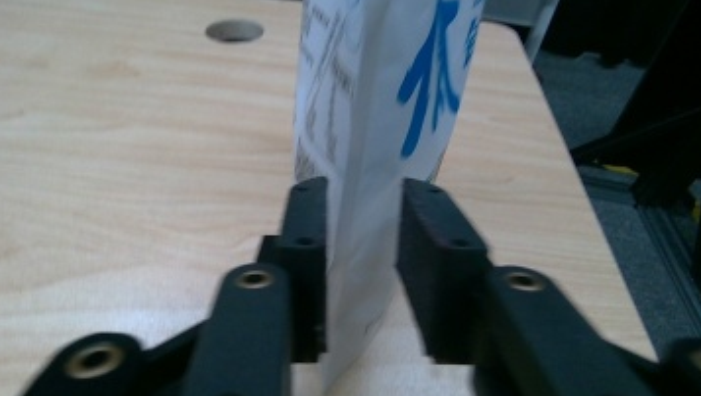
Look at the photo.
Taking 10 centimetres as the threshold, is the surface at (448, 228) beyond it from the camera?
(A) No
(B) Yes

(A) No

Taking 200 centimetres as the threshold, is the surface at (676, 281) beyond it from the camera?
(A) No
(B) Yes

(A) No

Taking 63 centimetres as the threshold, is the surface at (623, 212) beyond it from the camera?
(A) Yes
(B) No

(A) Yes

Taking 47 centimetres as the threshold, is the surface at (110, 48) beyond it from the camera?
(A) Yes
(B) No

(B) No

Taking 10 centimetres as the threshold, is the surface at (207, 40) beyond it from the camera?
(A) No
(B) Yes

(B) Yes

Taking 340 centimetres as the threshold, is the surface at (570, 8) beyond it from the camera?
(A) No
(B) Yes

(A) No

